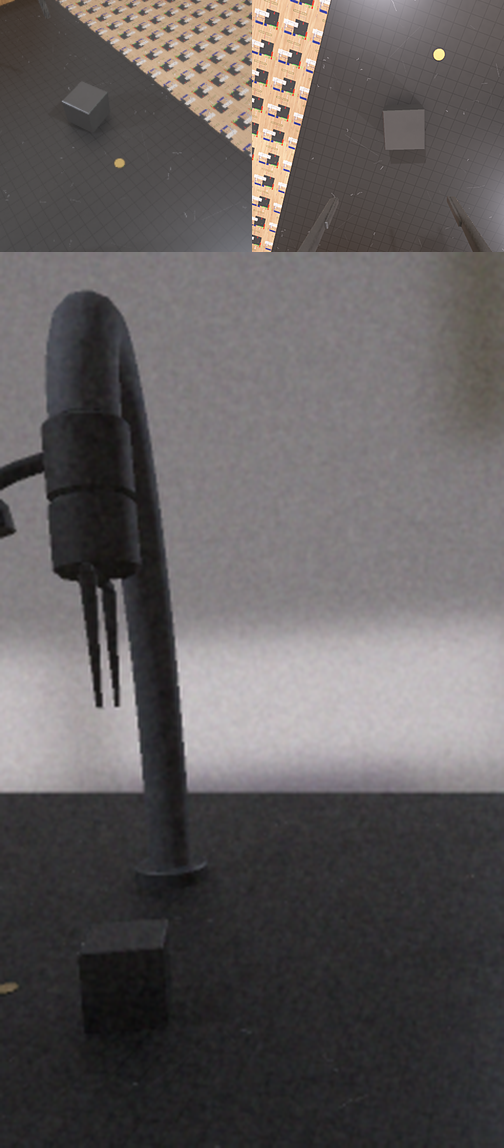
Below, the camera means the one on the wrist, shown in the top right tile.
the coin offset from gripper (L/R):
right: 0.08 m
the coin camera range:
0.34 m
left-right and up-down from the tool axis to the cube:
right: 0.02 m; up: 0.01 m
camera depth of the cube:
0.31 m
